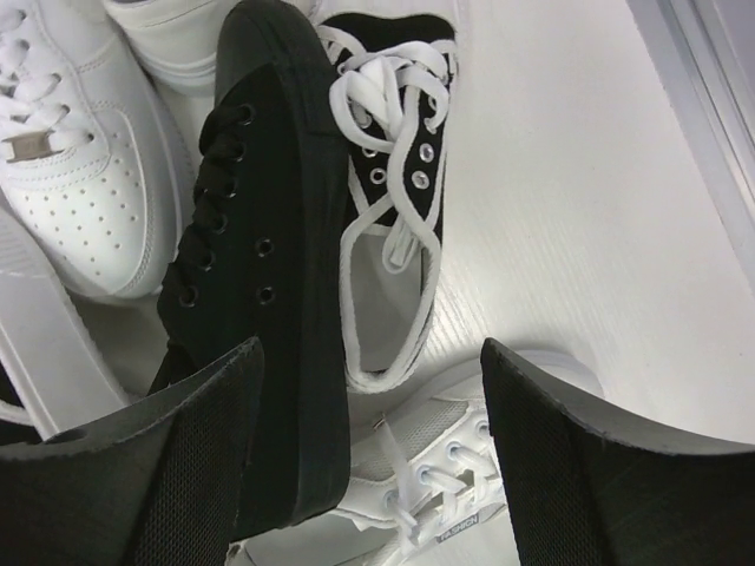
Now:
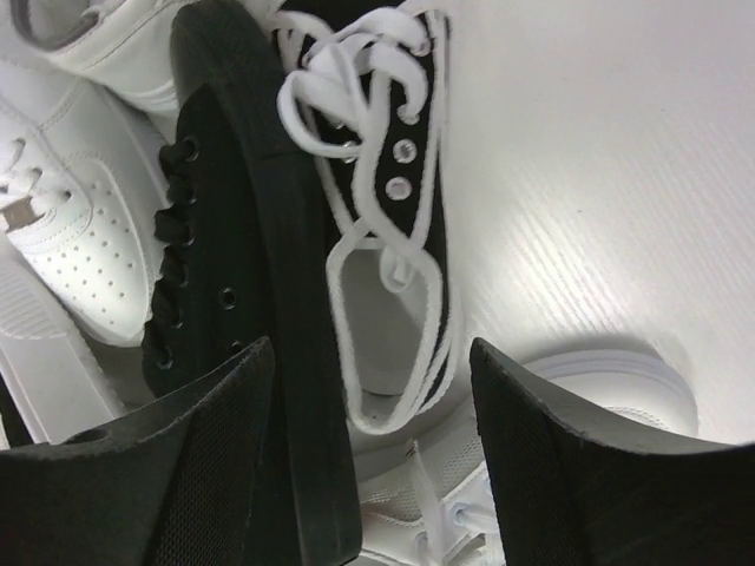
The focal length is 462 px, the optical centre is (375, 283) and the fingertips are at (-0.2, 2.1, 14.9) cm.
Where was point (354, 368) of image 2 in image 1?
[355, 330]
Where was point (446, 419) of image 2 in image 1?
[411, 396]
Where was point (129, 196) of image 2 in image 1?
[143, 153]
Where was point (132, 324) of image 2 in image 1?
[120, 278]
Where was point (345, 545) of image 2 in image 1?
[333, 489]
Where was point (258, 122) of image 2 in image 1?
[312, 104]
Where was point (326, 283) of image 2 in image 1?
[339, 254]
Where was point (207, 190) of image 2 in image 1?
[256, 152]
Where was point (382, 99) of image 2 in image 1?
[414, 109]
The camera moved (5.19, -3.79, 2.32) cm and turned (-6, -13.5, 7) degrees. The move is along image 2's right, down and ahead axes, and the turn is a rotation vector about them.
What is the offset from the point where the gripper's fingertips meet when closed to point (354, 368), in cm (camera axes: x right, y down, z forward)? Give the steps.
Match in image 1: (355, 330)
Lens distortion: small
With the camera's turn undone = (355, 330) rotated by (6, 13.5, -7) degrees = (468, 277)
Parallax in x = 468 - 354 = 114 px
Pixels from centre = 468 - 375 = 93 px
Depth = (focal length * move right - pixels from centre * move ahead) / parallax = (462 * 5.19 - 93 * 2.32) / 114 = (2397.78 - 215.76) / 114 = 2182.02 / 114 = 19.1 cm
Right of the camera = (x - centre x) * depth / focal length = (354 - 375) * 19.1 / 462 = -0.9 cm
Down from the camera = (y - centre y) * depth / focal length = (368 - 283) * 19.1 / 462 = 3.5 cm
Offset = (right, down, depth) - fingertips = (-0.9, 3.5, 19.1) - (-0.2, 2.1, 14.9) = (-0.7, 1.4, 4.2) cm
Between the fingers? no
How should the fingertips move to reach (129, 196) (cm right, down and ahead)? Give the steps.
Match in image 1: (143, 153)
Lens distortion: small
With the camera's turn undone = (143, 153) rotated by (6, 13.5, -7) degrees = (246, 135)
Parallax in x = 246 - 129 = 117 px
Pixels from centre = 246 - 375 = -129 px
Depth = (focal length * move right - pixels from centre * move ahead) / parallax = (462 * 5.19 - (-129) * 2.32) / 117 = (2397.78 - (-299.28)) / 117 = 2697.06 / 117 = 23.1 cm
Right of the camera = (x - centre x) * depth / focal length = (129 - 375) * 23.1 / 462 = -12.3 cm
Down from the camera = (y - centre y) * depth / focal length = (196 - 283) * 23.1 / 462 = -4.4 cm
Offset = (right, down, depth) - fingertips = (-12.3, -4.4, 23.1) - (-0.2, 2.1, 14.9) = (-12.1, -6.5, 8.2) cm
Between the fingers? no
